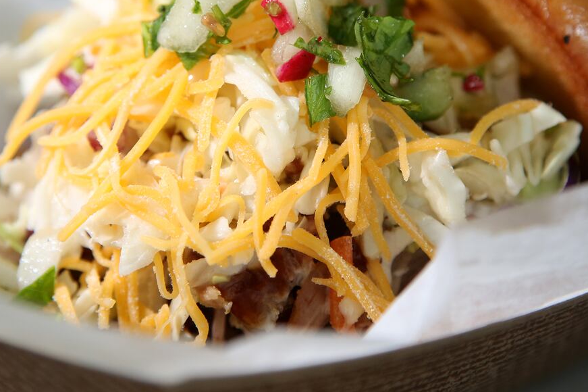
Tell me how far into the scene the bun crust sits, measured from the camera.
225 millimeters
